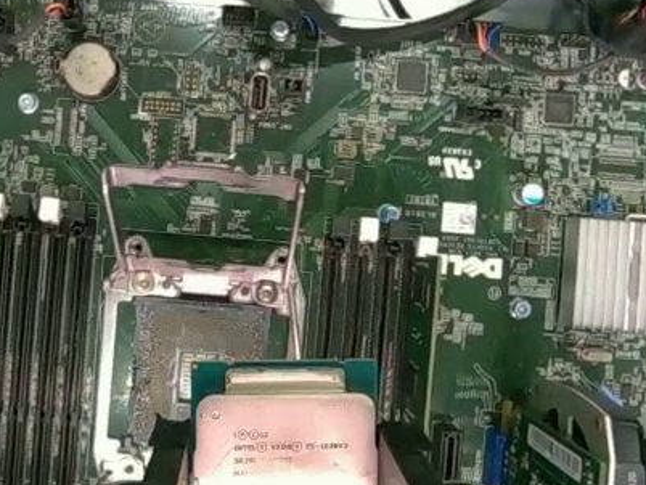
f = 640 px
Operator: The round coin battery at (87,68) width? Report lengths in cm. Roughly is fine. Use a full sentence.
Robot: The real width of the round coin battery at (87,68) is roughly 2 centimetres.
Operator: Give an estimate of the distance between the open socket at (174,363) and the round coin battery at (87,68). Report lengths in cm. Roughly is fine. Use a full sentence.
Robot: The straight-line distance between the open socket at (174,363) and the round coin battery at (87,68) is 12 centimetres.
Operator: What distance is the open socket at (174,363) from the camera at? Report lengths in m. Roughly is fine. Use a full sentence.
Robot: The camera sees the open socket at (174,363) at a depth of 0.24 metres.
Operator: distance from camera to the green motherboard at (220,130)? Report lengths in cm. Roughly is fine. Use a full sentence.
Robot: The distance from the camera to the green motherboard at (220,130) is 25 centimetres.
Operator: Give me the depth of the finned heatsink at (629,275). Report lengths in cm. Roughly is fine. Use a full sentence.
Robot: Seen from the camera, the finned heatsink at (629,275) lies at a depth of 23 centimetres.
